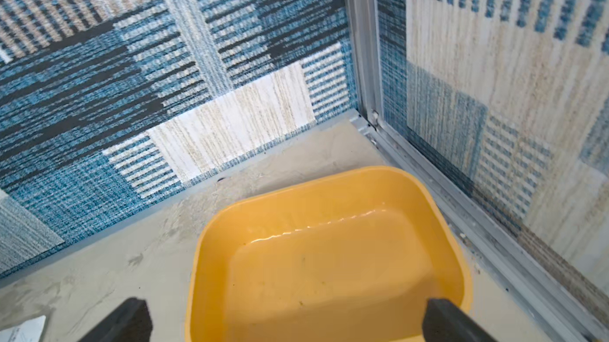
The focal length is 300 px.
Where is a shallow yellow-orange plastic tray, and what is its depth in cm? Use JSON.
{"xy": [324, 260], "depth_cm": 34.8}
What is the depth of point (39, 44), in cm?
34.8
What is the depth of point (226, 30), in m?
0.414
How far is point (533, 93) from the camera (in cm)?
25.1
